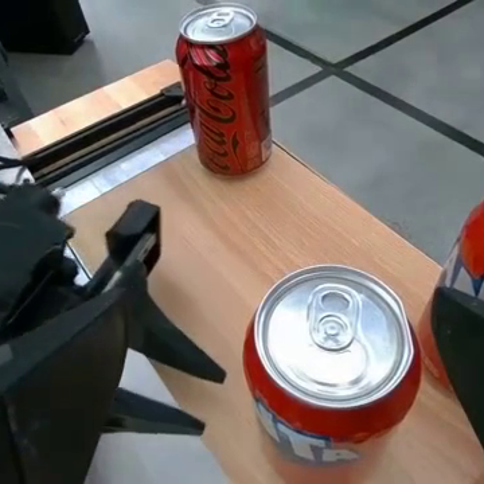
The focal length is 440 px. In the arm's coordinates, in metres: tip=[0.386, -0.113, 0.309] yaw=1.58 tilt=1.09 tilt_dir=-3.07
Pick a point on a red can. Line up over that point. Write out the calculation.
Red can: at (221, 51)
Where the gripper would land: (293, 392)
Offset right in the picture ~ -0.029 m
Offset up in the picture ~ 0.224 m
Picture right, in the arm's axes = (cos(yaw), sin(yaw)) = (cos(1.58), sin(1.58)) = (-0.009, 1.000)
Picture up, in the arm's axes = (-sin(yaw), cos(yaw)) = (-1.000, -0.009)
Move = offset right * picture right + offset up * picture up = -0.029 * (-0.009, 1.000) + 0.224 * (-1.000, -0.009) = (-0.224, -0.031) m
Goal = tip + move = (0.386, -0.113) + (-0.224, -0.031) = (0.162, -0.144) m
Length of the move = sqrt((-0.224)**2 + (-0.031)**2) = 0.226 m
Lined up already (within 0.02 m)? 0.226 >= 0.02, so no
